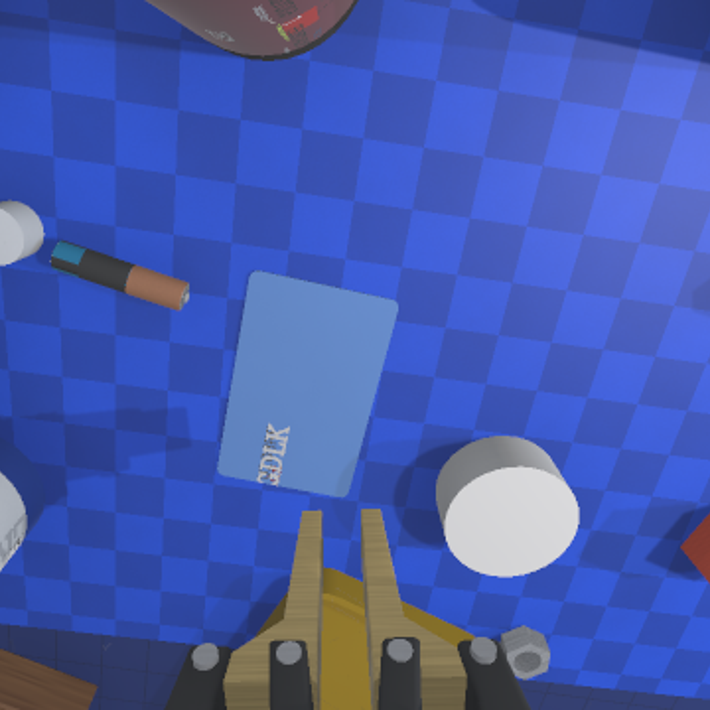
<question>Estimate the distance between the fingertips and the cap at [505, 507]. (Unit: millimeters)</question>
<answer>87 mm</answer>
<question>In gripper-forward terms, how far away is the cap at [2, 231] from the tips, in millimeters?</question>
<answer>63 mm</answer>
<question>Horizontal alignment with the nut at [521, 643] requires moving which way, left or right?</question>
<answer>Right</answer>
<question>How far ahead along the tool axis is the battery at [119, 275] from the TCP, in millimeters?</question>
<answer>66 mm</answer>
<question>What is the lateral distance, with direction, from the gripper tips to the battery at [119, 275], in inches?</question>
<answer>2.9 in left</answer>
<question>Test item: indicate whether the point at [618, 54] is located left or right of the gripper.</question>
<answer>Right</answer>
